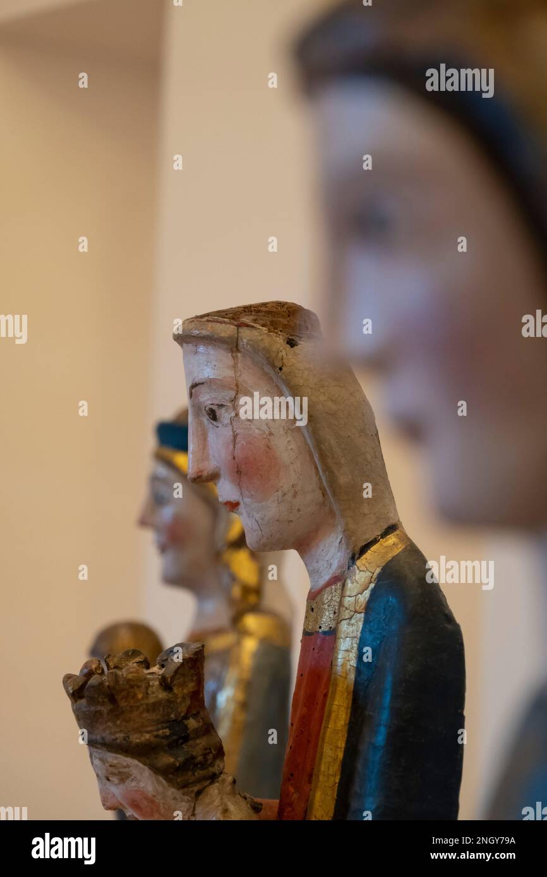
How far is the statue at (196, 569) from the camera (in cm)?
193.6
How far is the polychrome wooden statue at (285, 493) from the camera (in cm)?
145.3
